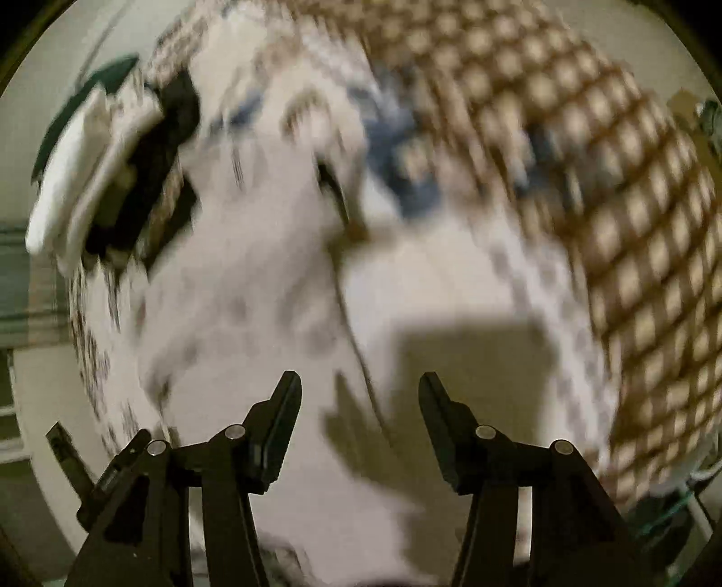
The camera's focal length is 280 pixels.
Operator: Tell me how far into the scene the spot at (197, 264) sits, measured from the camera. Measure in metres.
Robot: 0.235 metres
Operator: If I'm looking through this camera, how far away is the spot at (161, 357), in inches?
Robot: 11.1 inches
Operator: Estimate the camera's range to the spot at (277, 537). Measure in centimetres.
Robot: 22.3 centimetres
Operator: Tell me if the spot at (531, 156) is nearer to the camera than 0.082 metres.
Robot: no
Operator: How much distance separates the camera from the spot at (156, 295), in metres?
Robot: 0.284 metres
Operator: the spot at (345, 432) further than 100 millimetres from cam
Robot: yes
